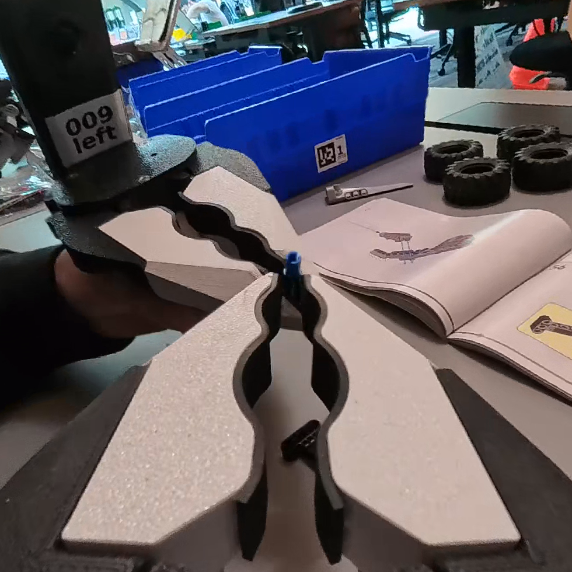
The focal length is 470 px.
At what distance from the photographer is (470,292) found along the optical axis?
10.94 inches

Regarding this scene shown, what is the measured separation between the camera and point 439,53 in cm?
456.8

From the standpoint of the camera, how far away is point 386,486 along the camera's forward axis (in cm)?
6.9

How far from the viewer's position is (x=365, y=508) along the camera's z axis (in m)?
0.07

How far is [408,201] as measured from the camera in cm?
44.9

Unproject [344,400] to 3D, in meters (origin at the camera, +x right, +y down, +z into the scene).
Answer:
(0.011, 0.021, 0.085)

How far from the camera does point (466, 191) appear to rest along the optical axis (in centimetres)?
40.5

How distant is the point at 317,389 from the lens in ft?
0.35

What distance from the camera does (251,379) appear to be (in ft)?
0.33

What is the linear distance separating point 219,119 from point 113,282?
240 mm

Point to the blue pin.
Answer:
(293, 264)

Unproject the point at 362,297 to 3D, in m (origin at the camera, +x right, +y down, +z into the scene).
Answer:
(0.054, 0.009, 0.325)
